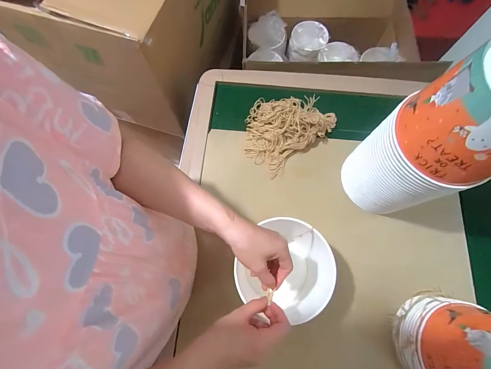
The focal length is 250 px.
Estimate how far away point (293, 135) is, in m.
0.581
